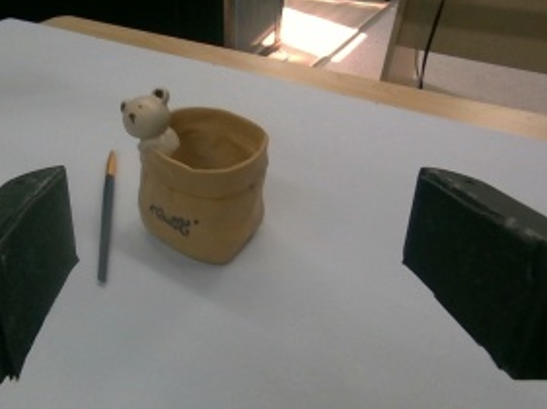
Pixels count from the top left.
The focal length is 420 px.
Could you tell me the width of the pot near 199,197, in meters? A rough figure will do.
0.08 meters
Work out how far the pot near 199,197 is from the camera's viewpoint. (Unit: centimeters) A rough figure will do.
24 centimeters
